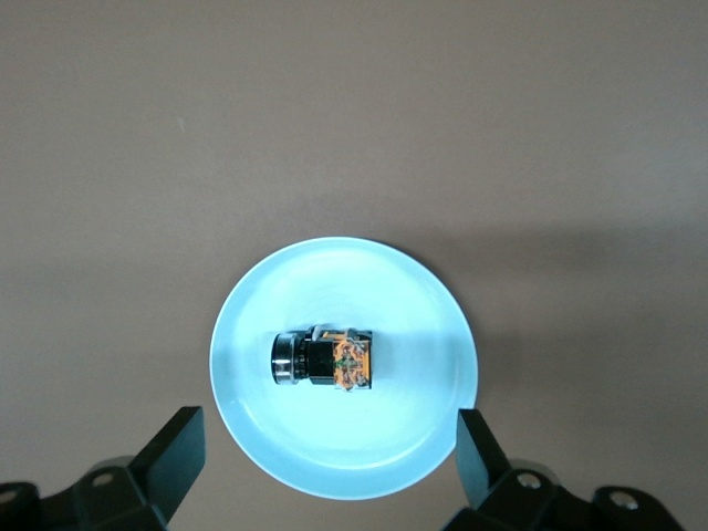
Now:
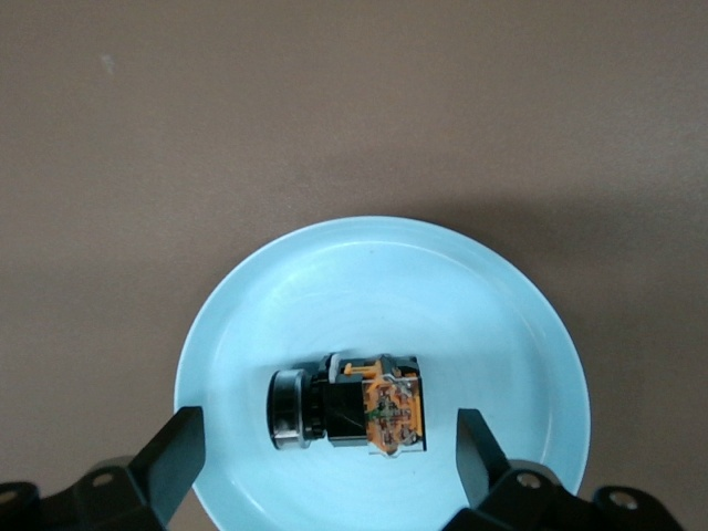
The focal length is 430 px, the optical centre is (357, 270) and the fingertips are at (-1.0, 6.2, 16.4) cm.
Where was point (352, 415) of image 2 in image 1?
[325, 363]
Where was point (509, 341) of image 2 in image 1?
[433, 325]
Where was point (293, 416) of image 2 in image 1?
[288, 362]
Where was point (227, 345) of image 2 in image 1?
[246, 316]
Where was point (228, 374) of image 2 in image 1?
[246, 335]
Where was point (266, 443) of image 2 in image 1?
[268, 380]
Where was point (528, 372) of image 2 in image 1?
[444, 346]
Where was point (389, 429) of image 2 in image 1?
[348, 374]
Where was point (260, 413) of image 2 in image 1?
[266, 360]
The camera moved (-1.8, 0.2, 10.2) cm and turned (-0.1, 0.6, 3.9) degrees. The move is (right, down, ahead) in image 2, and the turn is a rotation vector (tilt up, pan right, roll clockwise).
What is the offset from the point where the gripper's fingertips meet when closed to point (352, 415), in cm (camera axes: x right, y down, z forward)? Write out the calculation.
Match in image 1: (325, 363)
Lens distortion: small
Without the rotation = (325, 363) rotated by (0.1, -0.6, -3.9) degrees = (327, 364)
Disparity in y = 364 - 415 = -51 px
Pixels from centre = 364 - 270 = 94 px
Depth = (focal length * move down - pixels from centre * move ahead) / disparity = (430 * 0.2 - 94 * 10.2) / (-51) = (86 - 958.8) / (-51) = -872.8 / (-51) = 17.1 cm
Right of the camera = (x - centre x) * depth / focal length = (352 - 357) * 17.1 / 430 = -0.2 cm
Down from the camera = (y - centre y) * depth / focal length = (415 - 270) * 17.1 / 430 = 5.8 cm
Offset = (right, down, depth) - fingertips = (-0.2, 5.8, 17.1) - (-1.0, 6.2, 16.4) = (0.8, -0.4, 0.7) cm
Is that point where the fingertips would close? maybe
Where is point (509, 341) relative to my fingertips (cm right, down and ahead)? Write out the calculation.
Match in image 1: (433, 325)
Lens distortion: small
Without the rotation = (433, 325) rotated by (0.1, -0.6, -3.9) degrees = (432, 319)
Disparity in x = 432 - 509 = -77 px
Pixels from centre = 432 - 357 = 75 px
Depth = (focal length * move right - pixels from centre * move ahead) / disparity = (430 * (-1.8) - 75 * 10.2) / (-77) = (-774 - 765) / (-77) = -1539 / (-77) = 20.0 cm
Right of the camera = (x - centre x) * depth / focal length = (509 - 357) * 20.0 / 430 = 7.1 cm
Down from the camera = (y - centre y) * depth / focal length = (341 - 270) * 20.0 / 430 = 3.3 cm
Offset = (right, down, depth) - fingertips = (7.1, 3.3, 20.0) - (-1.0, 6.2, 16.4) = (8.1, -2.9, 3.6) cm
Is that point where the fingertips would close? no
